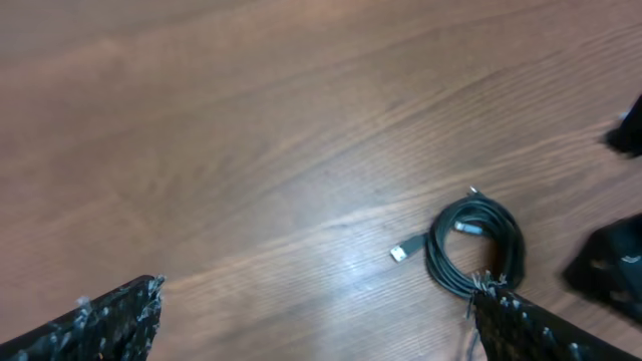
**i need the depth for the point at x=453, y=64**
46.1 cm.

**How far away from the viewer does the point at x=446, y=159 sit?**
40.6 cm.

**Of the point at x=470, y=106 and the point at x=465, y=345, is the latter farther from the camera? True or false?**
False.

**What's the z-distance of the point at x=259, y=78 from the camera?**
44.9 cm.

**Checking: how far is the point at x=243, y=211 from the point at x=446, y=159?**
25.6 cm.

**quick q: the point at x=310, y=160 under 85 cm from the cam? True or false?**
True.

